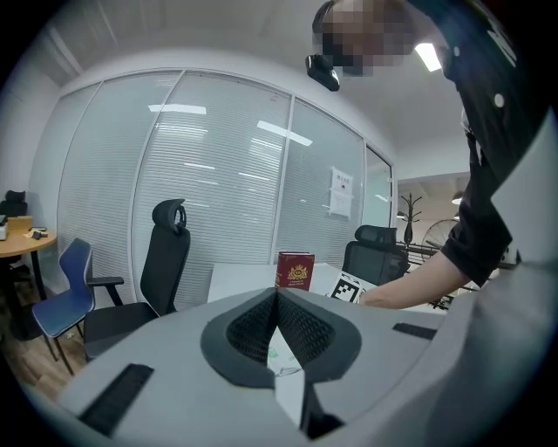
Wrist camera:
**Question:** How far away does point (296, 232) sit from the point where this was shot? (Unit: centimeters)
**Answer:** Around 109.0 cm.

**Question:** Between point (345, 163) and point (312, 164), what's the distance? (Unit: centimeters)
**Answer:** 47.0 cm or so.

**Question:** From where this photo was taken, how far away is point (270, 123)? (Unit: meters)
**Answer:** Roughly 0.950 m from the viewpoint.

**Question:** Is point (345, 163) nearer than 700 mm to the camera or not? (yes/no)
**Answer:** No.

